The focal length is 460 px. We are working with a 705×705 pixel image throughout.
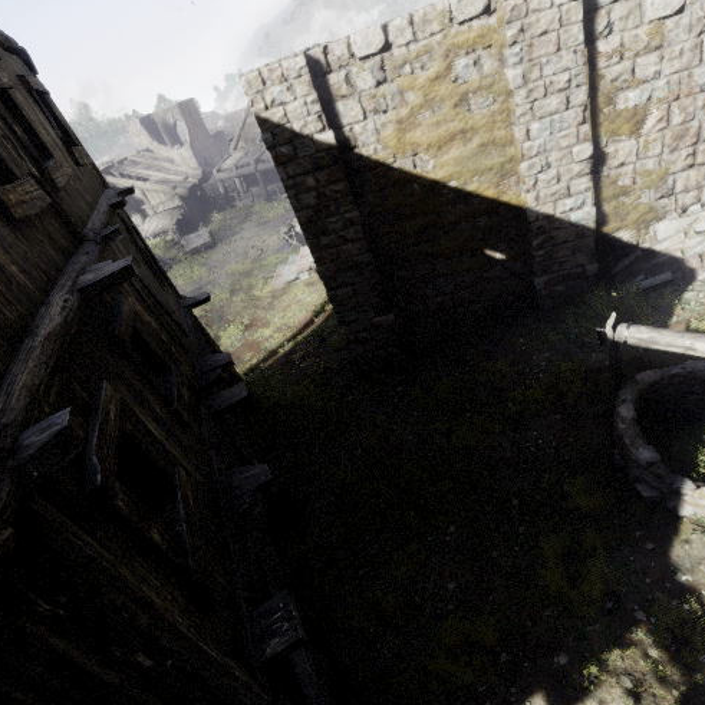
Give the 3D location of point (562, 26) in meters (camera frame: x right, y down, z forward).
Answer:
(3.57, -5.57, 7.60)

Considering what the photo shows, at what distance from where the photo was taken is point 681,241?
9456 millimetres

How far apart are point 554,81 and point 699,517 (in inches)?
289

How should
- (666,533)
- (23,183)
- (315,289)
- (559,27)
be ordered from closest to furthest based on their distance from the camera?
1. (23,183)
2. (666,533)
3. (559,27)
4. (315,289)

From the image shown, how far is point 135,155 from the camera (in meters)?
37.9

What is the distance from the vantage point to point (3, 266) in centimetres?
350

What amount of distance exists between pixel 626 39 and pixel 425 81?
358 cm

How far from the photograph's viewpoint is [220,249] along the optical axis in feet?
92.2

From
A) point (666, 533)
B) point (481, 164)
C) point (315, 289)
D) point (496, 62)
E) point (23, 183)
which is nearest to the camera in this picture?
point (23, 183)

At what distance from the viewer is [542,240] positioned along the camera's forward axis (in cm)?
982

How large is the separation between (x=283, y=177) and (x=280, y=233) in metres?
17.9

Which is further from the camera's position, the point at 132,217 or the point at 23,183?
the point at 132,217

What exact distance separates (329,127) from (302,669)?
8.75m

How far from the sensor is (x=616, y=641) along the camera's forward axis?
494 cm

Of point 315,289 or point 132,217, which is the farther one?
point 132,217

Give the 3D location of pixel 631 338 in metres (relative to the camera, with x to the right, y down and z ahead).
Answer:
(3.41, -0.19, 5.57)

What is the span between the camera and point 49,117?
742 centimetres

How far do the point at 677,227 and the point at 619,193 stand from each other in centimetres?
150

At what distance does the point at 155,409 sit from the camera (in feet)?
16.4

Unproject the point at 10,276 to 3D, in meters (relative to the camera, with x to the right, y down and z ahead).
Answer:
(-2.60, -0.59, 3.52)

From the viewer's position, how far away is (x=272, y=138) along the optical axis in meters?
8.92

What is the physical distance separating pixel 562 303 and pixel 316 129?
671 centimetres

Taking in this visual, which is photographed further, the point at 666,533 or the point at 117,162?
the point at 117,162
